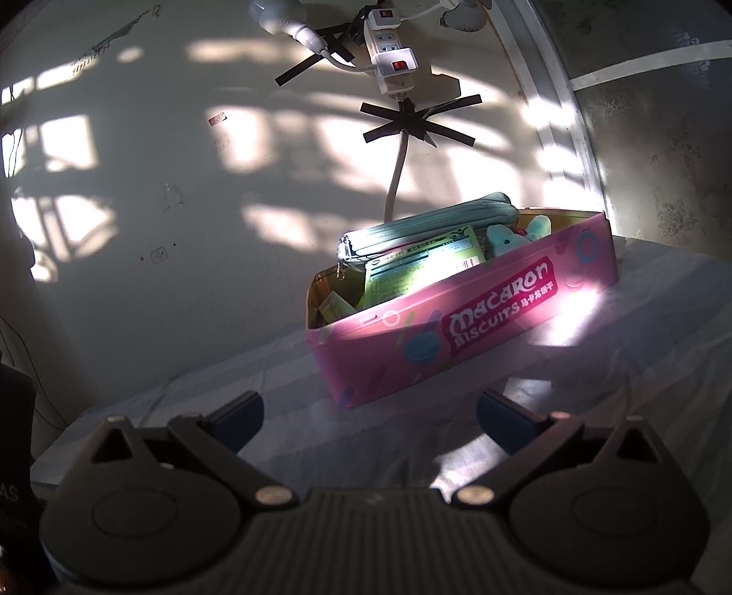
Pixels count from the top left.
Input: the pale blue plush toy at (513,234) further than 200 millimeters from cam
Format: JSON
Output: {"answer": true}
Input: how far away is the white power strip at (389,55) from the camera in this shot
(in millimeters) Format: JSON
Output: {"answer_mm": 416}
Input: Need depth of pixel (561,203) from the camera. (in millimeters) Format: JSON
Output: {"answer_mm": 584}
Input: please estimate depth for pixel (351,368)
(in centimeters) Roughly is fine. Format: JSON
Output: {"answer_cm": 25}
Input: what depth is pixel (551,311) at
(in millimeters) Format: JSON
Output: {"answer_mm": 270}
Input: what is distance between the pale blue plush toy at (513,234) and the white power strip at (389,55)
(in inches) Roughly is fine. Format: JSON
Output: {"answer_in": 14}
